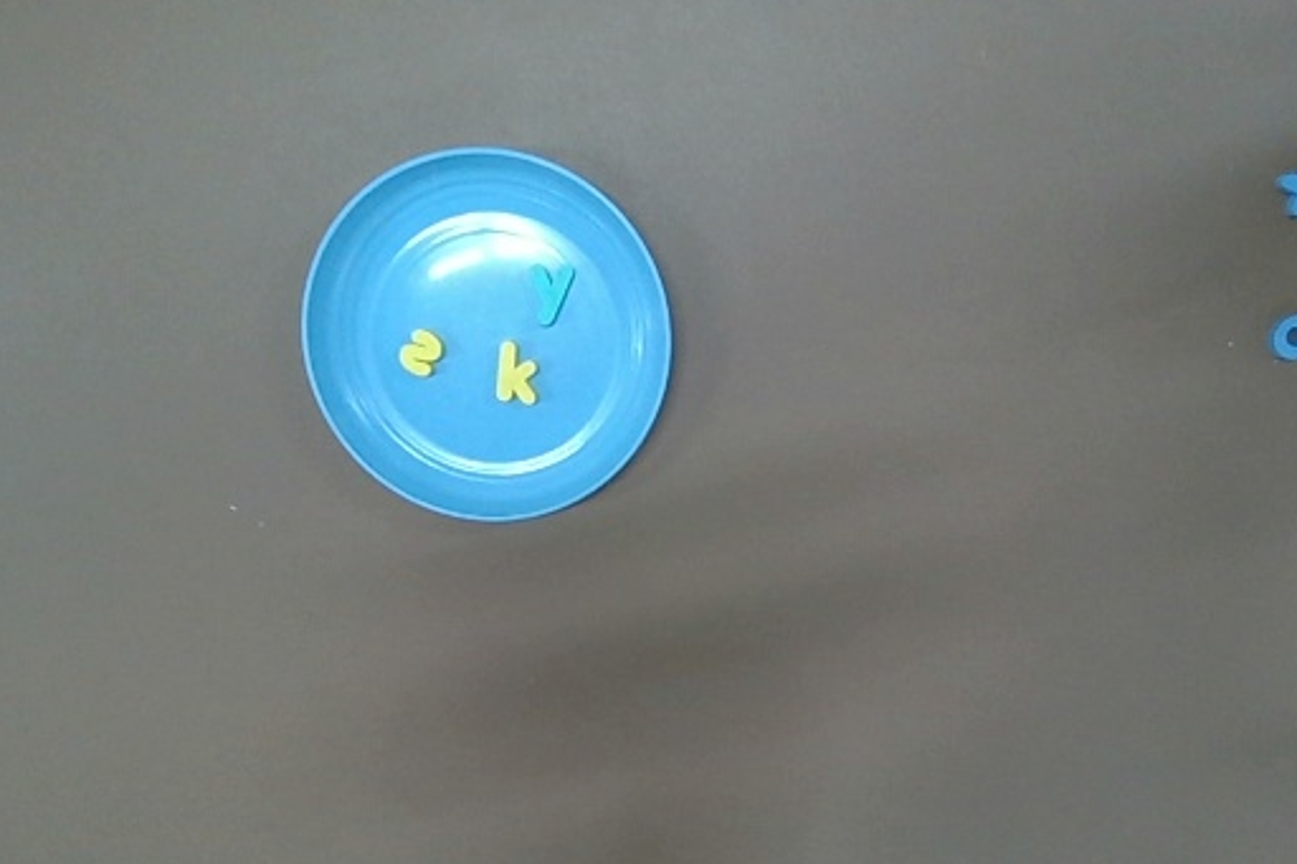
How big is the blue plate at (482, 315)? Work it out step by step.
Real size ≈ 19.6 cm
Edge pixels: (487, 150), (487, 518)
Size in pixels = 518 - 150 = 368 px
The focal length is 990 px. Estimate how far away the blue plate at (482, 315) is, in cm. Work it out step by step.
Depth = focal length × real size / size in pixels = 990 × 19.6 / 368 = 52.7 cm
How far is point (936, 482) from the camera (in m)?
0.58
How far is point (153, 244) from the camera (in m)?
0.53
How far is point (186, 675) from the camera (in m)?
0.60
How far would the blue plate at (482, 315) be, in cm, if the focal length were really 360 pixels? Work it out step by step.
Depth = focal length × real size / size in pixels = 360 × 19.6 / 368 = 19.2 cm
